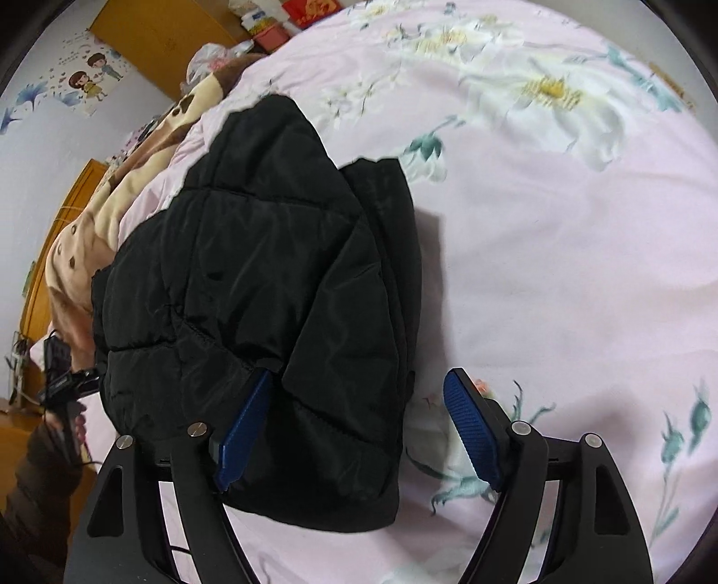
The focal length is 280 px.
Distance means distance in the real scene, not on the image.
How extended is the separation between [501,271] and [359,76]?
349mm

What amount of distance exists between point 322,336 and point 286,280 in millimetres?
33

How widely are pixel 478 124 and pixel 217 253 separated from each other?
22.7 cm

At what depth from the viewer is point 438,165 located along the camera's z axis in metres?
0.206

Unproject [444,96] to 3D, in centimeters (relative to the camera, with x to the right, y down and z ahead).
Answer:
(8.8, -20.8, 21.3)

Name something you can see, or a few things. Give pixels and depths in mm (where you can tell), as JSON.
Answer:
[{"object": "sheet", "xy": [560, 269], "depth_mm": 133}, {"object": "yellow cabinet", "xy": [157, 39]}]

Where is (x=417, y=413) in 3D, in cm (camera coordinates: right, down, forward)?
(3.6, 6.7, 15.4)

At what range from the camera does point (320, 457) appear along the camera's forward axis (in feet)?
0.316

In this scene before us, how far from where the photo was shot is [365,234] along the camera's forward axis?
0.124 m

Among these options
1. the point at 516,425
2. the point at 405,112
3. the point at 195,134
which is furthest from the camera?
the point at 195,134

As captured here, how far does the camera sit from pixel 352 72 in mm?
311

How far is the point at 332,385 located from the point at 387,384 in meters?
0.022

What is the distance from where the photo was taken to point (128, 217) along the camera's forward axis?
593 millimetres

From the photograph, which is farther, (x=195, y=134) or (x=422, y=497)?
(x=195, y=134)

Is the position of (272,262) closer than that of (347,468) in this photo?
No

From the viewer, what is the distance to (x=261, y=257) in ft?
0.435

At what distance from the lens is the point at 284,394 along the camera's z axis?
10.8 centimetres

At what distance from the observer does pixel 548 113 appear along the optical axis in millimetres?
139
